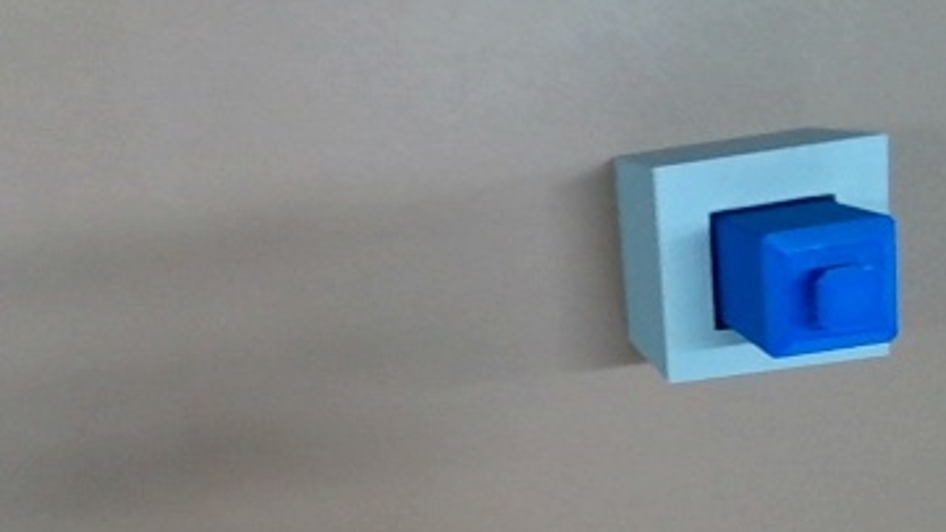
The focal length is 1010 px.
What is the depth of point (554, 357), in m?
0.499
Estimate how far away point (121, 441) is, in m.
0.522
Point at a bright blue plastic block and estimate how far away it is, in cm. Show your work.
Position in the image: (803, 271)
Opposite edges: (716, 284), (894, 270)
Size in pixels = √((894 - 716)² + (284 - 270)²) = 179 px
Real size ≈ 6.5 cm
Depth = focal length × real size / size in pixels = 1010 × 6.5 / 179 = 36.7 cm
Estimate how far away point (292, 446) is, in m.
0.518
